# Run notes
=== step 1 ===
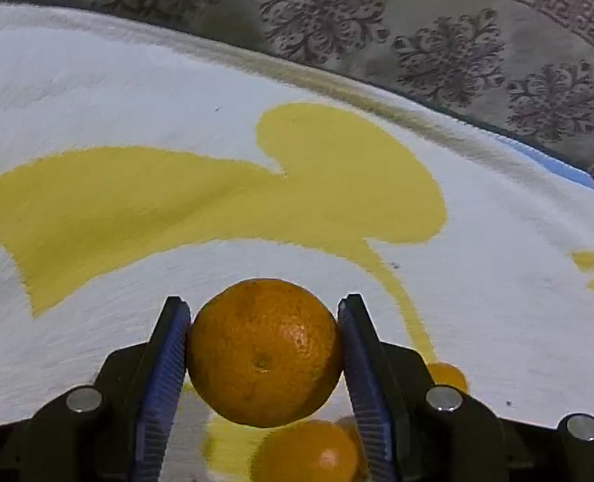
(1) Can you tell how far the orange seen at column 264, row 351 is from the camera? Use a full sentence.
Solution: In this image, the depth of the orange seen at column 264, row 351 is roughly 0.106 m.
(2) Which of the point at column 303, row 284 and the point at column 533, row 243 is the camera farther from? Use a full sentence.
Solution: When the point at column 303, row 284 and the point at column 533, row 243 are compared by camera distance, the farther is the point at column 533, row 243.
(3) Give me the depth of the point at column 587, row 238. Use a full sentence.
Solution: The camera's distance to the point at column 587, row 238 comes out to 0.387 m.
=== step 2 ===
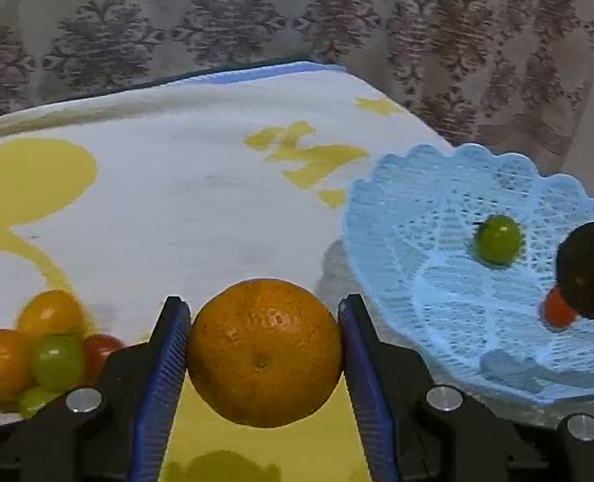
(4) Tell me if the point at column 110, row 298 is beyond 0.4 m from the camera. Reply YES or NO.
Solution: NO
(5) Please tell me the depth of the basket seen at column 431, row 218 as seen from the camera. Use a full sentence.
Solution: The basket seen at column 431, row 218 is at a depth of 0.331 m.
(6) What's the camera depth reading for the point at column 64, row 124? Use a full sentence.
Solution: The z-distance from the camera to the point at column 64, row 124 is 0.421 m.
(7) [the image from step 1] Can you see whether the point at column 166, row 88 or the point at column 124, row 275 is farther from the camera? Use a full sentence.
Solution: As for the point at column 166, row 88 and the point at column 124, row 275, the farther away is the point at column 166, row 88.
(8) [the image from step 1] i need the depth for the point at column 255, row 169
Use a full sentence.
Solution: The point at column 255, row 169 lies at roughly 0.298 m from the camera.
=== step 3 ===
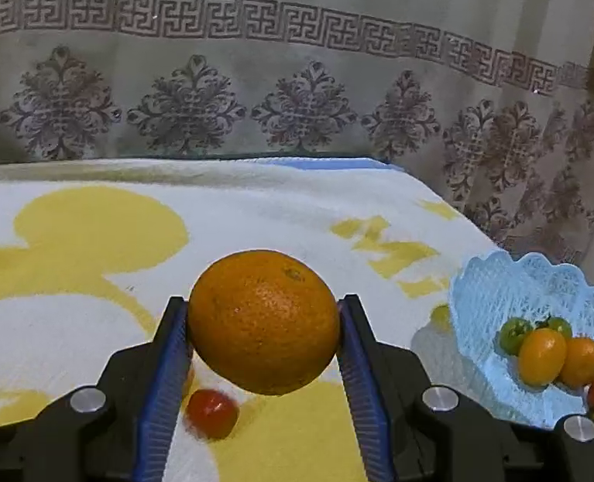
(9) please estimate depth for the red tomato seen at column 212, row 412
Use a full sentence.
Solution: The distance between the lens and the red tomato seen at column 212, row 412 is 0.246 m.
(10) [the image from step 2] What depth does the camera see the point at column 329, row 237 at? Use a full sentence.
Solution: The distance from the camera to the point at column 329, row 237 is 0.333 m.
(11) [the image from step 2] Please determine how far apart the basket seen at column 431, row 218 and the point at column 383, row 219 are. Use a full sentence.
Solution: The vector from the basket seen at column 431, row 218 to the point at column 383, row 219 has a length of 0.048 m.
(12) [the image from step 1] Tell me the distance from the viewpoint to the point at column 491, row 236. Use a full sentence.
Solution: The camera sees the point at column 491, row 236 at a depth of 0.353 m.
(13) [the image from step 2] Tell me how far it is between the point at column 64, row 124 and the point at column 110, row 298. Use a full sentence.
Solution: The distance of the point at column 64, row 124 from the point at column 110, row 298 is about 0.233 m.
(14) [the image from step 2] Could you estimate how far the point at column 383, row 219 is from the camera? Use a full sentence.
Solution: Looking through the camera, the point at column 383, row 219 is about 0.305 m away.
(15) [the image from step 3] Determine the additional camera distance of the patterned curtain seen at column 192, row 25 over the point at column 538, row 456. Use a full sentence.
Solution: With the point at column 538, row 456 set to zero depth, the patterned curtain seen at column 192, row 25 sits at 0.398 m.
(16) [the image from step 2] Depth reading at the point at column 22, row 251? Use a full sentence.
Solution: The point at column 22, row 251 has a depth from the camera of 0.298 m.
